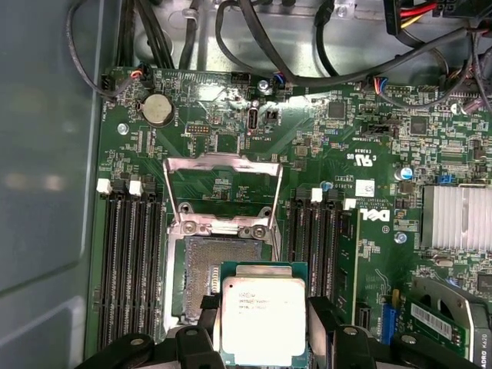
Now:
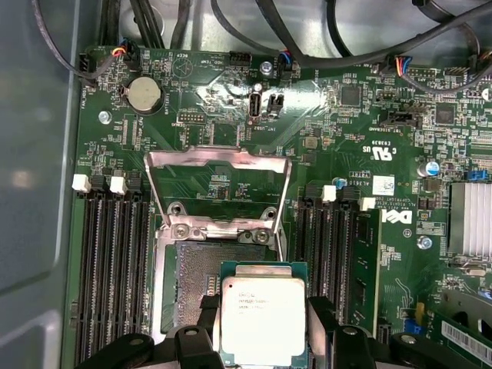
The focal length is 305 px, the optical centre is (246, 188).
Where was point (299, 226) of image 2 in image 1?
[291, 223]
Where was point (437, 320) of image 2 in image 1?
[407, 303]
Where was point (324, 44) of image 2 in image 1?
[314, 63]
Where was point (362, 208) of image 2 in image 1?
[345, 208]
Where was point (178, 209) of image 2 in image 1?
[186, 208]
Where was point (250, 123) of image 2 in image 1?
[249, 134]
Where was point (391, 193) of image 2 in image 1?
[371, 194]
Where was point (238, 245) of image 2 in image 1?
[239, 240]
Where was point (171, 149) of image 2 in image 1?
[180, 156]
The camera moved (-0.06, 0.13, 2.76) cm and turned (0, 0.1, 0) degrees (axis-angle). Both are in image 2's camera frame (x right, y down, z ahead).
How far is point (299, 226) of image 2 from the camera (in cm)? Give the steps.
In image 1: (291, 223)
Lens distortion: small
With the camera's turn undone = (291, 223) rotated by (0, -0.1, 0) degrees = (290, 223)
Shift in x = 290 − 299 = -9 px, too small to triangulate
Depth by eye ≈ 17.9 cm
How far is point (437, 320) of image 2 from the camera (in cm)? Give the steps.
In image 1: (407, 303)
Lens distortion: small
With the camera's turn undone = (407, 303) rotated by (0, -0.1, 0) degrees = (406, 303)
Shift in x = 406 − 437 = -31 px
Pixels from centre = 406 − 246 = 160 px
Depth = (focal length × move right − pixels from centre × move ahead) ÷ shift = (305 × (-0.06) − 160 × 2.76) ÷ (-31) = (-18.3 − 441.6) ÷ (-31) = -459.9 ÷ (-31) = 14.8 cm
